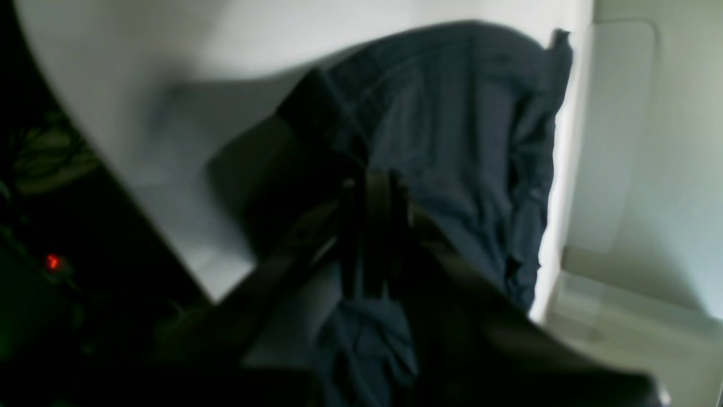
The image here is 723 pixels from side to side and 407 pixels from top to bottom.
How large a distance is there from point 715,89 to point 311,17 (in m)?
0.74

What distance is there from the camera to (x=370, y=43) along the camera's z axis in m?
0.18

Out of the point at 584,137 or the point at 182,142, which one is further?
the point at 584,137

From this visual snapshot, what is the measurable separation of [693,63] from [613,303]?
67.0 cm

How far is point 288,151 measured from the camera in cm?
14.9

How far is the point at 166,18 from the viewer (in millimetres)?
108

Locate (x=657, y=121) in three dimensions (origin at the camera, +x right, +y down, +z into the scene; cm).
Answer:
(56.4, -16.5, 58.8)

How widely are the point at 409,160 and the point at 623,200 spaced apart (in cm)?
73.8

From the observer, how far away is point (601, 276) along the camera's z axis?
2.704 feet

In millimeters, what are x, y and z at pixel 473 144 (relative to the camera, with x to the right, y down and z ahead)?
(90, -53, 261)

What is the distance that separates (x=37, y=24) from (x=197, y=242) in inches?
3.26

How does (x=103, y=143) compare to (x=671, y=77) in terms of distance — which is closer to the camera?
(x=103, y=143)

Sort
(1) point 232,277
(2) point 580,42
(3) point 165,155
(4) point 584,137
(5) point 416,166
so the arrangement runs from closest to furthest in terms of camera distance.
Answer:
(3) point 165,155, (1) point 232,277, (5) point 416,166, (2) point 580,42, (4) point 584,137

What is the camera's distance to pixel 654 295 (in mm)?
762

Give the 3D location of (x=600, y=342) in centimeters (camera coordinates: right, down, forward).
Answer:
(65.4, 38.2, 85.2)

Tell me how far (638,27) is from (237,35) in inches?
29.01

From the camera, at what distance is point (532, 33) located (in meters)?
0.36

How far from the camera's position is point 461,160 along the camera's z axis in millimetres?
258

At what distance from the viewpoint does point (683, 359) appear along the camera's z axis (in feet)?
2.47

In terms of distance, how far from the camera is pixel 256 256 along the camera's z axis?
14.8 cm

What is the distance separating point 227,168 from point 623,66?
0.76 m

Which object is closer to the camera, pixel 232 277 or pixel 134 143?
pixel 134 143

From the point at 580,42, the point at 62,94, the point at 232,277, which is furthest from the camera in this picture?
the point at 580,42
